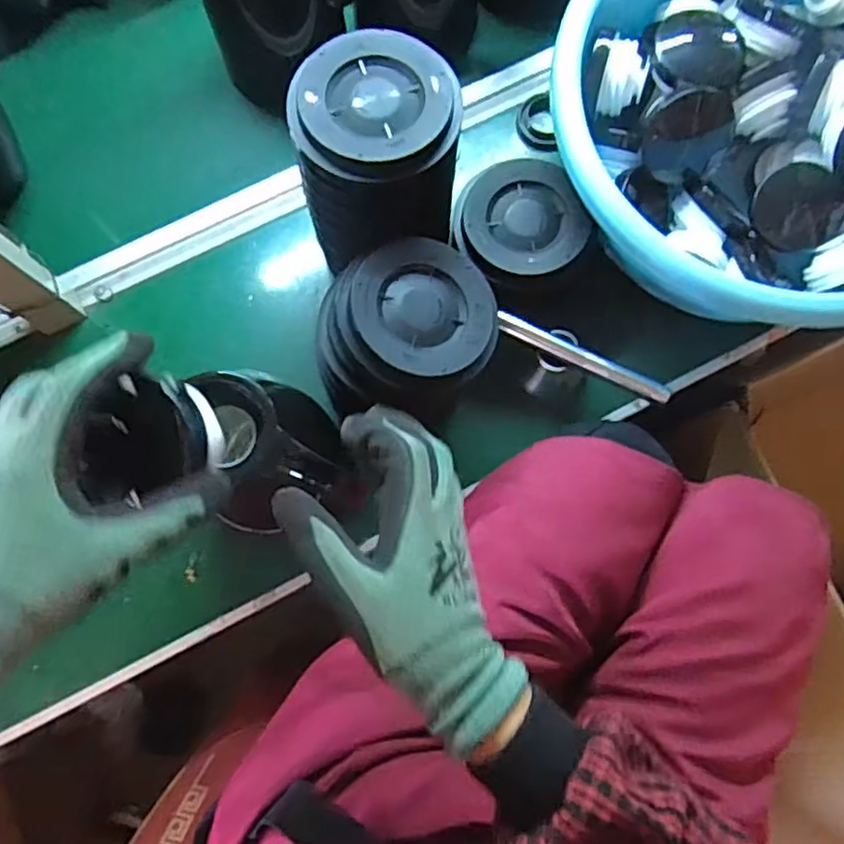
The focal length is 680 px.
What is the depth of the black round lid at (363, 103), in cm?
46.4
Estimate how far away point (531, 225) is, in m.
0.549
